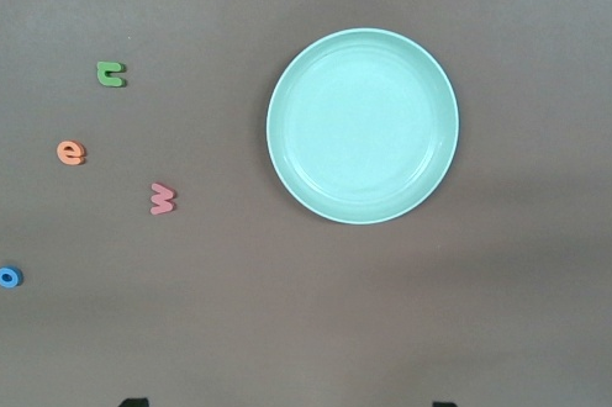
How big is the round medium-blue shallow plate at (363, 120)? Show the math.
Real size ≈ 19.8 cm
Edges: (362, 28), (362, 223)
Apparent size = 223 - 28 = 195 px
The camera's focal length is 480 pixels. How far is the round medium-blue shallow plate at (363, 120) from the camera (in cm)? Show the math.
Depth = focal length × real size / apparent size = 480 × 19.8 / 195 = 48.7 cm
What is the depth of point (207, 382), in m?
0.61
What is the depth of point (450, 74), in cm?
49.7
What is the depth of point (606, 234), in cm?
55.7
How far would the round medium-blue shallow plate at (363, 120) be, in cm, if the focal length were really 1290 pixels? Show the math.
Depth = focal length × real size / apparent size = 1290 × 19.8 / 195 = 131.0 cm
